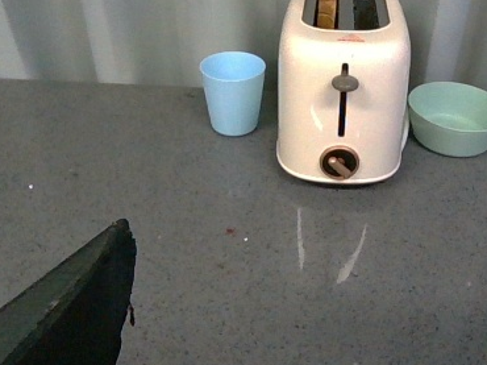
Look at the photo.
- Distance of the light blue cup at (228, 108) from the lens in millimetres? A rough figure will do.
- 618 millimeters.
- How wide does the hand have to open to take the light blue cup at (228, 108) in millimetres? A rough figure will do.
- 66 millimeters, roughly.
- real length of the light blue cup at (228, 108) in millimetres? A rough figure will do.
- Roughly 106 millimeters at its longest.
